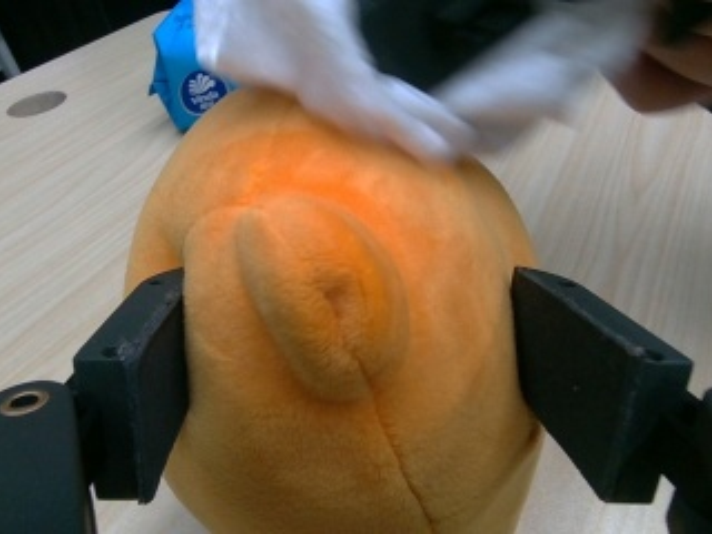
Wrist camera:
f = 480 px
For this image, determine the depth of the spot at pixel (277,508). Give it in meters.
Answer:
0.076 meters
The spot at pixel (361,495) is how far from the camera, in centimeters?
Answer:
7.4 centimeters
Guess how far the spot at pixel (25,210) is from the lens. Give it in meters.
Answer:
0.276 meters
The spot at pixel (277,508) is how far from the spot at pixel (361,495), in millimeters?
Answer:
14 millimeters
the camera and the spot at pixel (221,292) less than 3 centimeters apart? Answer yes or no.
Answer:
No
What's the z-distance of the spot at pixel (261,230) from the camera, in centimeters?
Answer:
7.0 centimeters
